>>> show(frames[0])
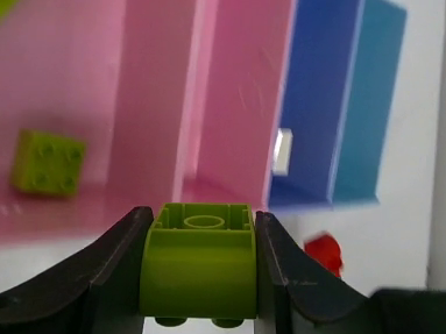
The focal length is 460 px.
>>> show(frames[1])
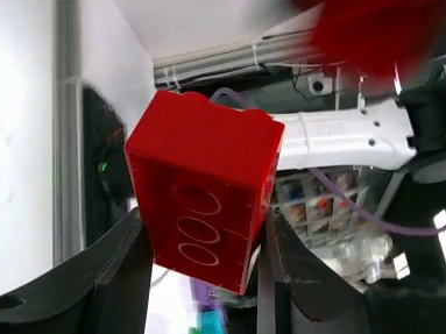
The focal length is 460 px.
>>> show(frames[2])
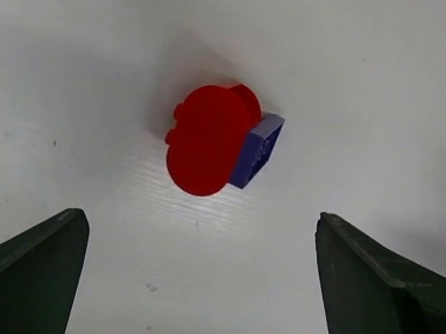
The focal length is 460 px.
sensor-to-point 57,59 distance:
0.24 metres.
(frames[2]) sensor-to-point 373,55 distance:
0.30 metres.
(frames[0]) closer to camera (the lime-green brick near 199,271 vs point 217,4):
The lime-green brick near 199,271.
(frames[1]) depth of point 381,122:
0.47 metres.
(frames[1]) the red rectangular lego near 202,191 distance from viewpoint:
0.10 metres.
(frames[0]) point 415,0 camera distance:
0.54 metres.
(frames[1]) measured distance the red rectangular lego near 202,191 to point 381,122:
0.40 metres.
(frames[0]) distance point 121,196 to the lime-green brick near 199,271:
0.17 metres.
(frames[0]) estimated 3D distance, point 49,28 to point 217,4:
0.13 metres.
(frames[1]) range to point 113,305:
0.09 metres.
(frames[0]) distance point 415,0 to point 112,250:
0.55 metres.
